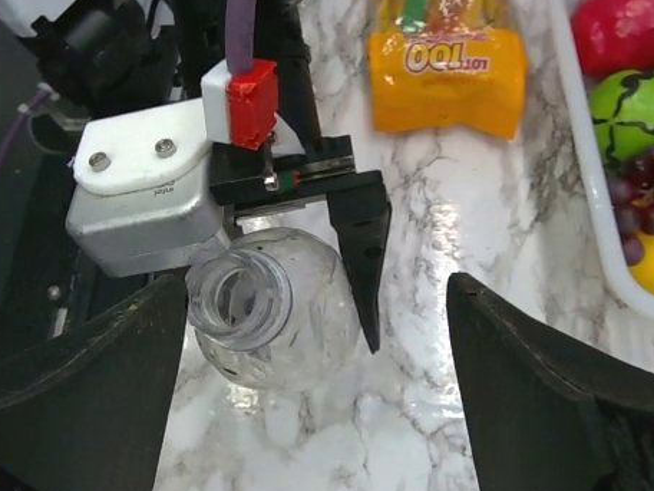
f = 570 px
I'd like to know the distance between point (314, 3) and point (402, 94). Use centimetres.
Around 18.1 cm.

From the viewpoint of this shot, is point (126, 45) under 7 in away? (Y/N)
N

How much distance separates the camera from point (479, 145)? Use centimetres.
Maybe 49.3 cm.

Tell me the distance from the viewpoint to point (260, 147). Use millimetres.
It's roughly 157 mm from the lens.

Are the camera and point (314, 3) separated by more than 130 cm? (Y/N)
N

